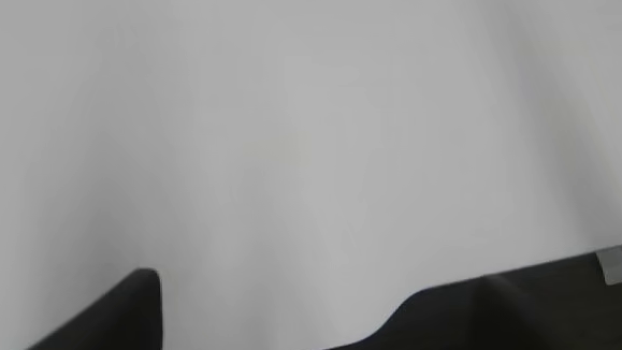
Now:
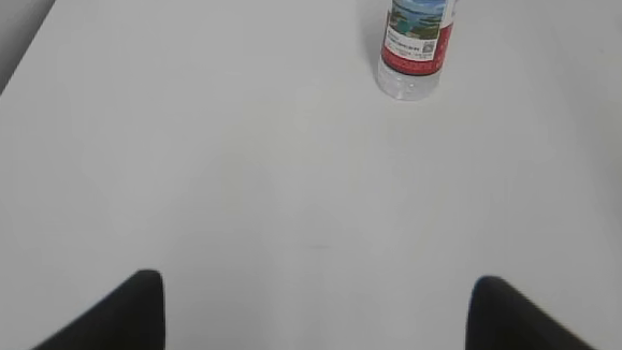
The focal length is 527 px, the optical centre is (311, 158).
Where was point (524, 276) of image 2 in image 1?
[412, 123]
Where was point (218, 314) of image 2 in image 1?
[119, 211]
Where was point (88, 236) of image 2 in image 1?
out of view
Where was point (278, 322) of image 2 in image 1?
[182, 209]
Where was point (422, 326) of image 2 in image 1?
[321, 188]
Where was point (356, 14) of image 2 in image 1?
out of view
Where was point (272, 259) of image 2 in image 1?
[164, 146]
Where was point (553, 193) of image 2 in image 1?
[438, 32]
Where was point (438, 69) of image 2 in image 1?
out of view
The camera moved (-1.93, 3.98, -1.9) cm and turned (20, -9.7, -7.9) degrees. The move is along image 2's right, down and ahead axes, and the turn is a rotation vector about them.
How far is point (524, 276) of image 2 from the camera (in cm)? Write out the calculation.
Match in image 1: (412, 123)
Lens distortion: small
Without the rotation = (412, 123) rotated by (-20, 9.7, 7.9) degrees = (507, 337)
Disparity in y = 337 - 276 = 61 px
Pixels from centre = 337 - 158 = 179 px
Depth = (focal length * move down - pixels from centre * move ahead) / disparity = (527 * 3.98 - 179 * (-1.9)) / 61 = (2097.46 - (-340.1)) / 61 = 2437.56 / 61 = 40.0 cm
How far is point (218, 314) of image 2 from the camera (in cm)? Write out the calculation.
Match in image 1: (119, 211)
Lens distortion: small
Without the rotation = (119, 211) rotated by (-20, 9.7, 7.9) degrees = (184, 381)
Disparity in y = 381 - 314 = 67 px
Pixels from centre = 381 - 158 = 223 px
Depth = (focal length * move down - pixels from centre * move ahead) / disparity = (527 * 3.98 - 223 * (-1.9)) / 67 = (2097.46 - (-423.7)) / 67 = 2521.16 / 67 = 37.6 cm
